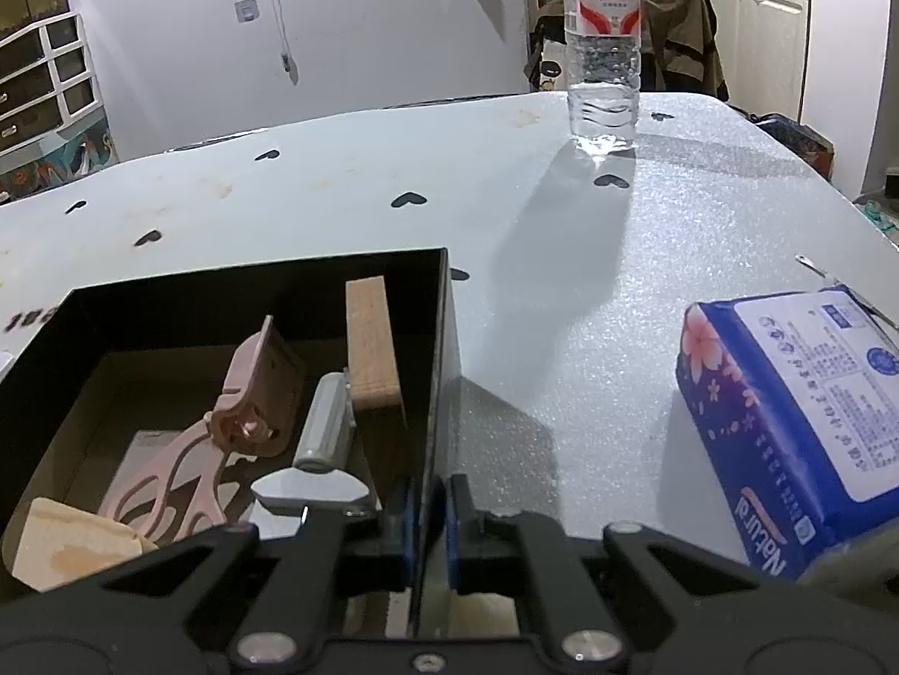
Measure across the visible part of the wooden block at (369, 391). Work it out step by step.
Physical span ≈ 1.5 cm
Edge pixels: (351, 395), (399, 387)
Span in the image = √((399 - 351)² + (395 - 387)²) = 49 px
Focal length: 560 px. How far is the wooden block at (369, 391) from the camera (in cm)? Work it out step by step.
Distance from the camera = focal length · physical span / span in the image = 560 · 1.5 / 49 = 17.1 cm
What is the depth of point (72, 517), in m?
0.18
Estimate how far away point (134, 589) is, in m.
0.07
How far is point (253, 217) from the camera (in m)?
0.42
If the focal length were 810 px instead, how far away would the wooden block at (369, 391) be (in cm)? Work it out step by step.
Distance from the camera = focal length · physical span / span in the image = 810 · 1.5 / 49 = 24.8 cm
